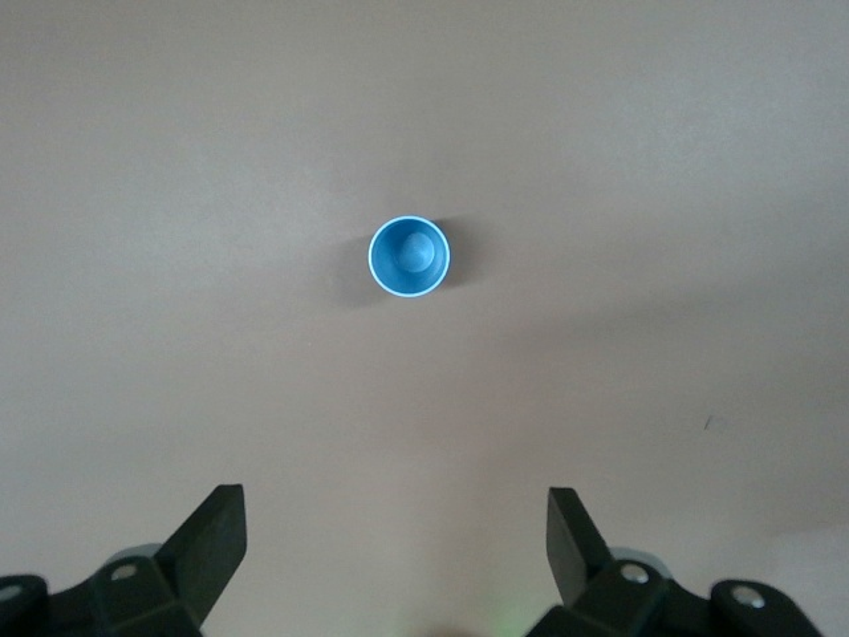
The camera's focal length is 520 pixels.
Question: Tell the distance of the fingers tips to the blue cup. [millimetres] Reply in plain English.
Answer: Measured from the fingertips, the blue cup is 440 mm away.

